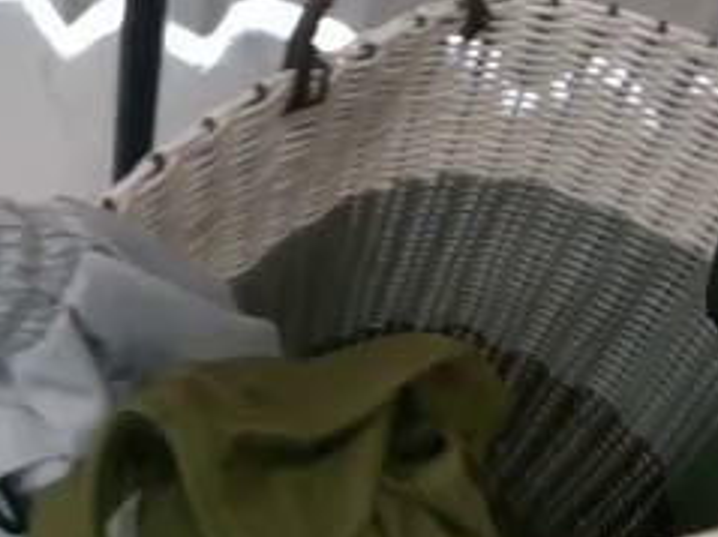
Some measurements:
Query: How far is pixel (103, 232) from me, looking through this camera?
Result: About 34.7 cm from the camera.
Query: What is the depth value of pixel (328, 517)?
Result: I'd say 29.0 cm.
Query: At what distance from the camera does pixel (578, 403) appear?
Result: 78.6 cm.
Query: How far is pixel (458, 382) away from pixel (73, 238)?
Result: Looks like 14.1 cm.
